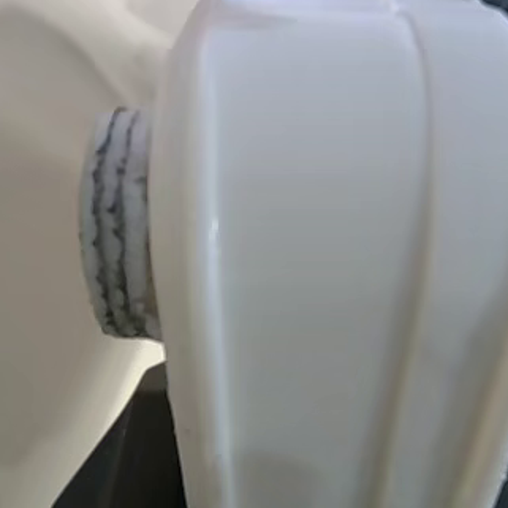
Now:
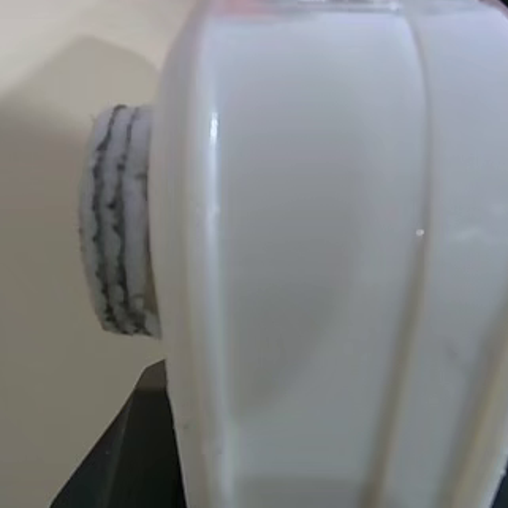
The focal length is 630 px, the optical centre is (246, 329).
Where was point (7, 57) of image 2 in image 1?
out of view
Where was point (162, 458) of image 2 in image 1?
on the gripper
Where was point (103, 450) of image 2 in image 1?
on the gripper
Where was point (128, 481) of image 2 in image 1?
on the gripper
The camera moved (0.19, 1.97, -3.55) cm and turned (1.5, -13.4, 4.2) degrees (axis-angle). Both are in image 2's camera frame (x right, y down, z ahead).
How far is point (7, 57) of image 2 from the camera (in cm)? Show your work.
In image 1: out of view, so can't triangulate
Depth by eye ≈ 19.7 cm
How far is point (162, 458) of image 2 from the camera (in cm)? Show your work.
In image 1: it moves with the camera, so can't triangulate
Depth by eye ≈ 6.7 cm
